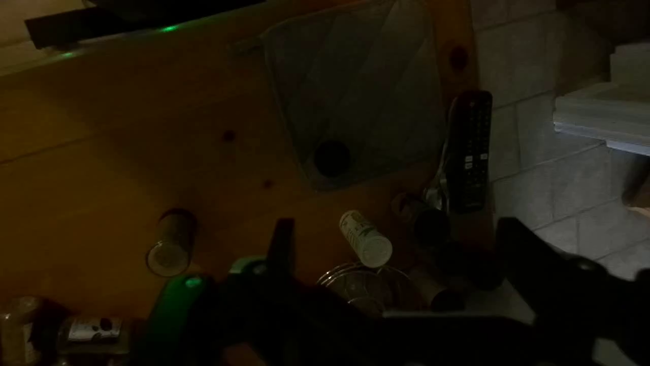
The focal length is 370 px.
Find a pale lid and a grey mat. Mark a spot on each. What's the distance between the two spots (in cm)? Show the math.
Pale lid: pixel (377, 252), depth ≈ 44.9 cm
Grey mat: pixel (355, 97), depth ≈ 46.6 cm
Offset in the image plane ≈ 19.2 cm
Depth offset = 46.6 - 44.9 = 1.7 cm
Straight-line distance = √(offset in the image plane² + depth offset²) = √(19.2² + 1.7²) = 19.3 cm
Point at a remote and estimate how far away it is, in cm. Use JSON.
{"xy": [470, 152], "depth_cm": 52.7}
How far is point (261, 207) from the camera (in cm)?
48.1
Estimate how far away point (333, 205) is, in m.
0.51
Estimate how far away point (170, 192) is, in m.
0.45
